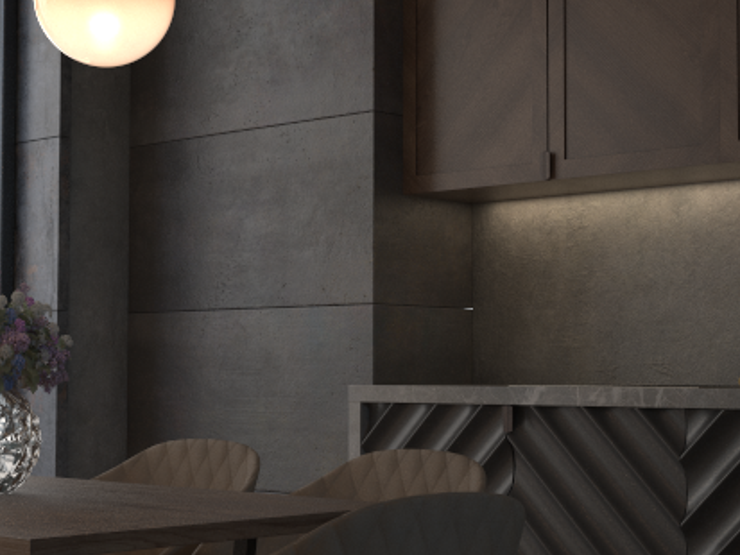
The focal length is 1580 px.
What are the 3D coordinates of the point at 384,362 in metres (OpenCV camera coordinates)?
(0.04, 0.26, 4.91)

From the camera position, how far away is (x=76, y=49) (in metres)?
2.65

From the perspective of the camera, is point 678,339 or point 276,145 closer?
point 678,339

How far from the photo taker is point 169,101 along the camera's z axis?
220 inches

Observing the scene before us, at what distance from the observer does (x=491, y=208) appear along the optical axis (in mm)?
5207

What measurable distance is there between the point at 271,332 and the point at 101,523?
114 inches

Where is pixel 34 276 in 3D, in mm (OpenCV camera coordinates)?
(-1171, -3, 5522)

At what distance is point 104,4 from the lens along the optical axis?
259 cm

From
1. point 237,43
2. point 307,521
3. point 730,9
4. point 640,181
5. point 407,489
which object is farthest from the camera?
point 237,43

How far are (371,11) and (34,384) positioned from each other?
2421mm

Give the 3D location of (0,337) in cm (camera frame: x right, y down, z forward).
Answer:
(-66, 11, 282)

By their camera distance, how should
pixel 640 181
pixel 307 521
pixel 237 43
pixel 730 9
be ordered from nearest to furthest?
pixel 307 521 < pixel 730 9 < pixel 640 181 < pixel 237 43

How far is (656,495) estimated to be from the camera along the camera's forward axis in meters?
4.04

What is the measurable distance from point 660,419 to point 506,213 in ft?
4.16

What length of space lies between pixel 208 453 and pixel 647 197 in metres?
1.80

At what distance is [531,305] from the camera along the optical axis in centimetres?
508

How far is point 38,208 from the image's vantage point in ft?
18.1

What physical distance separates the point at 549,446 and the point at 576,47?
1164mm

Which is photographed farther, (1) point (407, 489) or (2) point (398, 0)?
(2) point (398, 0)

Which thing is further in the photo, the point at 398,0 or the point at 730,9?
the point at 398,0

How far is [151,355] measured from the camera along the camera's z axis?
559 centimetres

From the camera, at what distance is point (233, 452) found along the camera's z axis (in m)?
3.59

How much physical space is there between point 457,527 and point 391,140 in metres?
3.02
